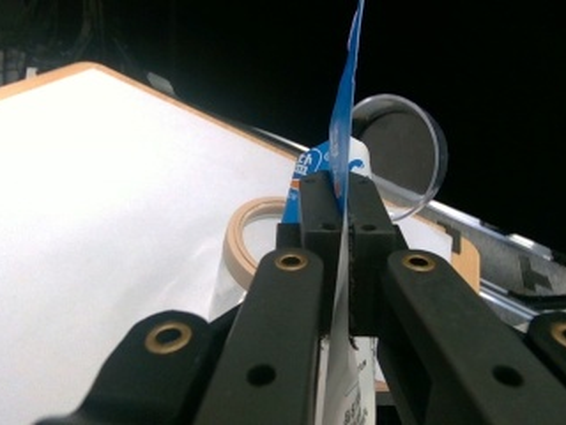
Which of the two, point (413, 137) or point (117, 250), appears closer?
point (413, 137)

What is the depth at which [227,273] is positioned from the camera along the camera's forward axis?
23.9 cm

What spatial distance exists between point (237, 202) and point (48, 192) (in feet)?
0.546

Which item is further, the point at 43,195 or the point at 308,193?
the point at 43,195

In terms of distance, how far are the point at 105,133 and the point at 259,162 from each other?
0.168m

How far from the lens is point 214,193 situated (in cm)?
39.8

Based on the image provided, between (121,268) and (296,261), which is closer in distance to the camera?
(296,261)

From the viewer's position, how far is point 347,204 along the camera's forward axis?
0.322ft

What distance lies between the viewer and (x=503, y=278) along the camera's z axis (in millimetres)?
1431

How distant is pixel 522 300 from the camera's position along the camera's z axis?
1350 mm

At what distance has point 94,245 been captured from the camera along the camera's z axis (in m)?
0.318

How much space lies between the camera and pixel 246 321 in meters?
0.062

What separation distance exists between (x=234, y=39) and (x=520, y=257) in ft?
4.718

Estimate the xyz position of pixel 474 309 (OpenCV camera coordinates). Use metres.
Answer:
(0.032, 0.016, 0.062)

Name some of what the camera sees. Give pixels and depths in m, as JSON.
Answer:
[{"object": "lid", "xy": [405, 149], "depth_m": 0.234}]

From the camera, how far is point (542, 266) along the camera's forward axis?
5.085ft

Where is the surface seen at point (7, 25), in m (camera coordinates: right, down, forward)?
(-1.087, -0.741, 1.587)

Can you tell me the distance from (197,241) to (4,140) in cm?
21.3
